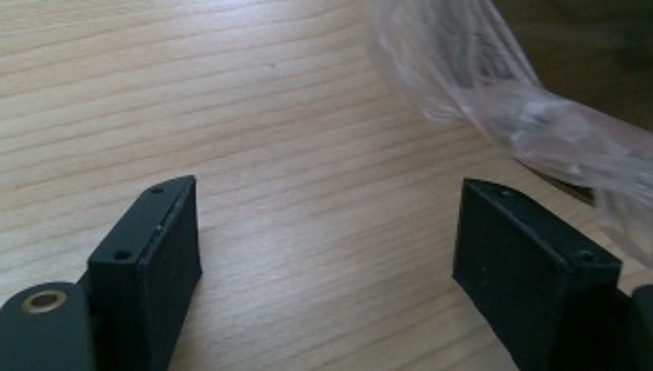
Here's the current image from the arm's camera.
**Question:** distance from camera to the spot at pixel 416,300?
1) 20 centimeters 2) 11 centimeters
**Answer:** 2

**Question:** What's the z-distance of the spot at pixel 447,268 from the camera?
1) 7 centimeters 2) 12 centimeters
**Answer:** 2

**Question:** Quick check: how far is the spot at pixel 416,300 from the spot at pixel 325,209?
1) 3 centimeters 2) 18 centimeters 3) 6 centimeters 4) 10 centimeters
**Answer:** 1

